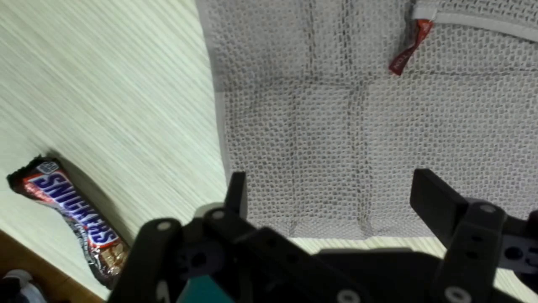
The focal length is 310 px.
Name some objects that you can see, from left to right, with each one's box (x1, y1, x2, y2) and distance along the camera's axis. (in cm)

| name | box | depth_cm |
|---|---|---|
| Snickers candy bar | [7, 156, 128, 289] | 23.4 |
| gray mesh bag | [198, 0, 538, 239] | 23.6 |

